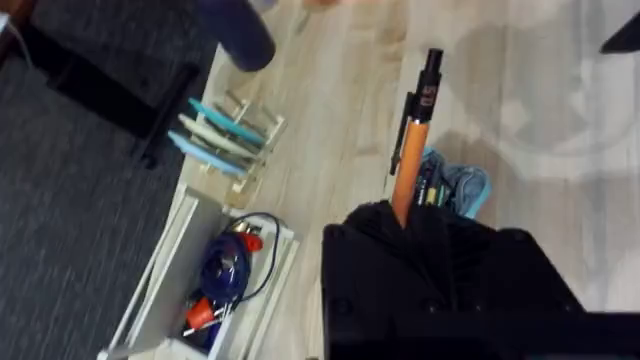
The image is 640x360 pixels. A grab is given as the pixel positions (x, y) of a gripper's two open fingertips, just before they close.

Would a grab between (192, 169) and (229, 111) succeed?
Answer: Yes

